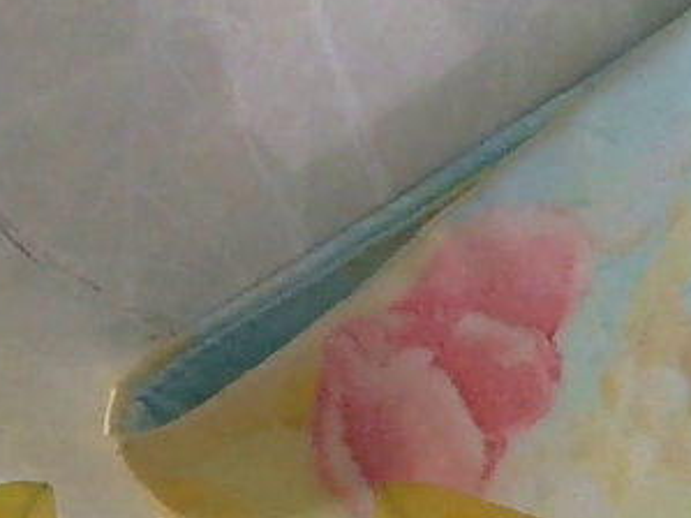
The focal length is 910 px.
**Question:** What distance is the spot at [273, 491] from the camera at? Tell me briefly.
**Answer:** Seen from the camera, the spot at [273, 491] lies at a depth of 9.9 cm.

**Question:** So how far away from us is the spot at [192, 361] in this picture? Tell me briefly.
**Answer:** The distance from the camera to the spot at [192, 361] is 10.2 cm.

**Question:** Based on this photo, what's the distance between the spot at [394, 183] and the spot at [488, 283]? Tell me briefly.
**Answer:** The spot at [488, 283] lies at a distance from the spot at [394, 183] of about 1.5 cm.

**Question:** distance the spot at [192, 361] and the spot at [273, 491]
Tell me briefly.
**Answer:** Straight-line distance, the spot at [192, 361] to the spot at [273, 491]: 1.7 cm.

